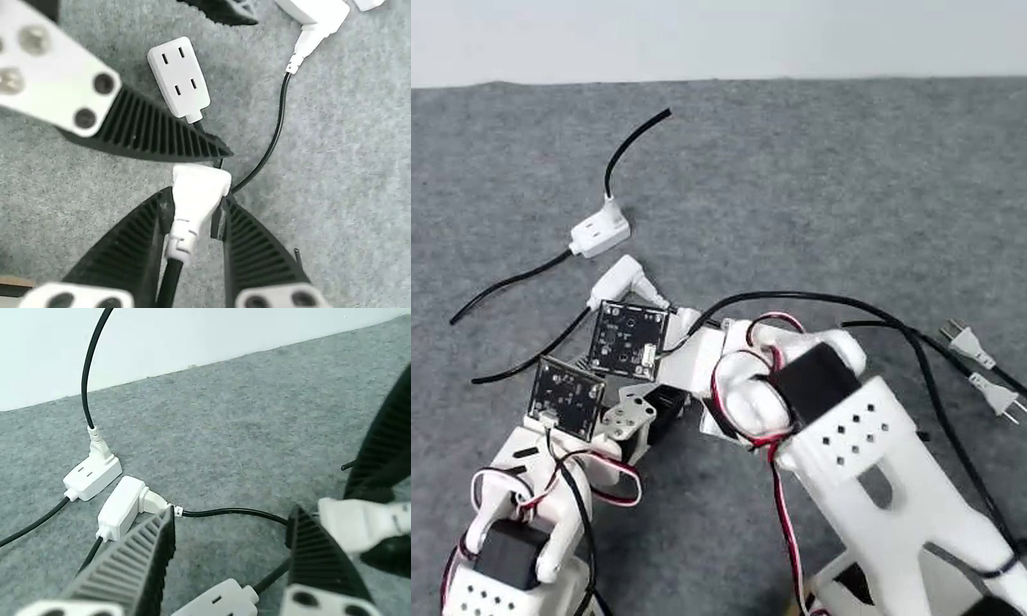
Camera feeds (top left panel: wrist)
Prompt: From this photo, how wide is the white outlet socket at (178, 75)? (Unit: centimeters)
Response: around 3.1 cm

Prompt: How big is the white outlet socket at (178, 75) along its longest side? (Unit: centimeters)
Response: around 5.7 cm

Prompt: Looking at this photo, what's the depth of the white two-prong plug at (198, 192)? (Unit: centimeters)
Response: around 11.5 cm

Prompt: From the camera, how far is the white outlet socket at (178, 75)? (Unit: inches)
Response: around 7.7 in

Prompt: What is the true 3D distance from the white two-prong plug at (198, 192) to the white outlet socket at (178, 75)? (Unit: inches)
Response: around 4.3 in

